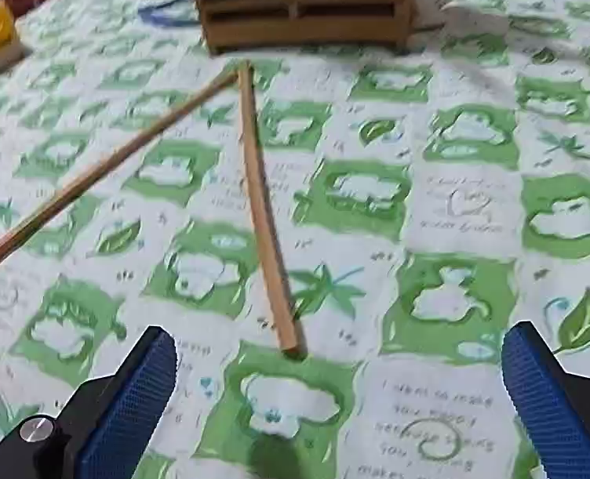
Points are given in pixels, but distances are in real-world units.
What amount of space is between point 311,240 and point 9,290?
0.141 m

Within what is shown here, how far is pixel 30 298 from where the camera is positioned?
0.190 meters

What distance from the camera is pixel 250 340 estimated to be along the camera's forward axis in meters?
0.161

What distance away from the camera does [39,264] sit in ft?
0.666

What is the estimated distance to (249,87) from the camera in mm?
275

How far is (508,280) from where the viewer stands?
15.6cm

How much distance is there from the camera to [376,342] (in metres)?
0.151

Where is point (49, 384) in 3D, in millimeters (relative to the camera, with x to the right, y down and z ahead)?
(-92, 55, 158)

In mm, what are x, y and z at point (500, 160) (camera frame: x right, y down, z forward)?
(90, -34, 197)

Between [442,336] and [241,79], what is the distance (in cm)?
20.3

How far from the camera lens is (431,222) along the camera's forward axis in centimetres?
18.1

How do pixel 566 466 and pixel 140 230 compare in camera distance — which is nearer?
pixel 566 466

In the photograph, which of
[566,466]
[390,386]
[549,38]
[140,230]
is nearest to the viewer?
[566,466]

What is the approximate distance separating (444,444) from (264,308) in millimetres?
77

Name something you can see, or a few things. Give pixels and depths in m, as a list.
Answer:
- tablecloth (497,203): 0.181 m

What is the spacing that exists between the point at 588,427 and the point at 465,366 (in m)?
0.072

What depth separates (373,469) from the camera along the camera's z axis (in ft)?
0.403

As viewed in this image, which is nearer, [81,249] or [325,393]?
[325,393]
